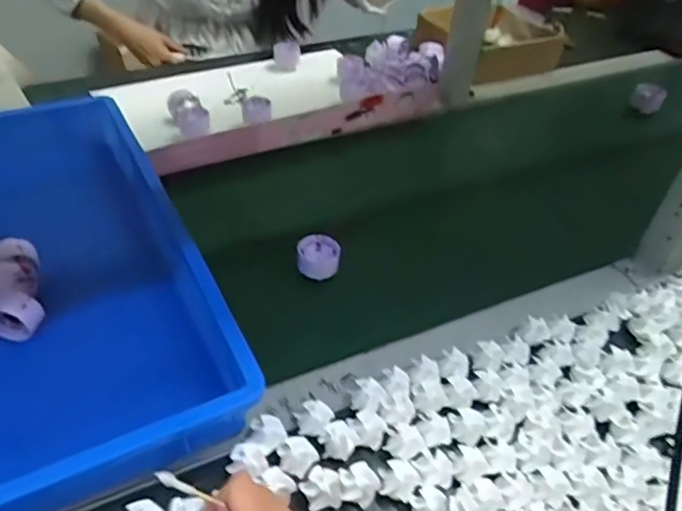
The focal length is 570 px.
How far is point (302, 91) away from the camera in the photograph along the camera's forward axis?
3.384ft

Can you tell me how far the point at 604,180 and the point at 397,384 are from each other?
0.50 m

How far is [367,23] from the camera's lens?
1.25 meters

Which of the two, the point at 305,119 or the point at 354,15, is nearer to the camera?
the point at 305,119

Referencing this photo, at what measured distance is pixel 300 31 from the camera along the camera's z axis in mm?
1289

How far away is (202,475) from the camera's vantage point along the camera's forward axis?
46.8 cm

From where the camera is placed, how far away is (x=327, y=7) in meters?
1.24

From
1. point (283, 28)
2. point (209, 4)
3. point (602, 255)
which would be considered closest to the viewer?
point (602, 255)

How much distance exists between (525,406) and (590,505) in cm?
9.5

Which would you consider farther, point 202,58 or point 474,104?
point 202,58

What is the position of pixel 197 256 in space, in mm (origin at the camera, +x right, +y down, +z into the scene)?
(-143, 1, 566)

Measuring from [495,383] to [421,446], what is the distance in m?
0.10

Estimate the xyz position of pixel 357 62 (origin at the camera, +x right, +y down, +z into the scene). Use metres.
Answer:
(0.028, -0.338, 1.006)

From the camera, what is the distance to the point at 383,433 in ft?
1.65

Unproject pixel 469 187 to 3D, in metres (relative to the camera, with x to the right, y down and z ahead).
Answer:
(0.251, -0.134, 1.138)

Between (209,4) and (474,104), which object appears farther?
(209,4)

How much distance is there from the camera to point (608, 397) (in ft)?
1.81

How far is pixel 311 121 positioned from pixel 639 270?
47.2 centimetres

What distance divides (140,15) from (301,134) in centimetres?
64.7

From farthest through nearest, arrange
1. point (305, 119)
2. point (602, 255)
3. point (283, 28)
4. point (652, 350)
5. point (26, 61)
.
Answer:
point (26, 61) → point (283, 28) → point (602, 255) → point (305, 119) → point (652, 350)

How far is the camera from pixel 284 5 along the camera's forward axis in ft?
4.12

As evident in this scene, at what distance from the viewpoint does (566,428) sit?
525 mm

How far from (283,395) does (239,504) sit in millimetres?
164
